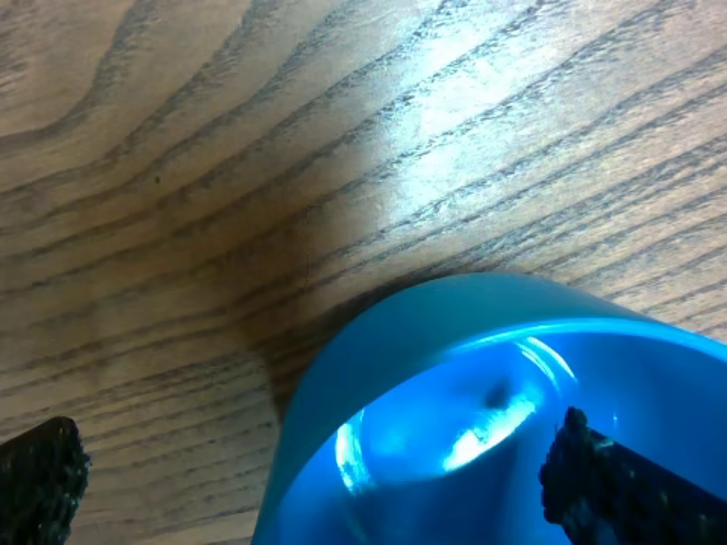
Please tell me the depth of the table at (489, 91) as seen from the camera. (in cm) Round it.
10 centimeters.

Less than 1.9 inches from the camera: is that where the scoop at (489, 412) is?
No.

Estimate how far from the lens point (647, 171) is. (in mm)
106 millimeters.

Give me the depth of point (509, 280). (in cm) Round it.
9 centimeters.

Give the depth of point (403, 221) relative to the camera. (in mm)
104 millimeters.

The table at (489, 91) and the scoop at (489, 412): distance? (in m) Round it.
0.07 meters.

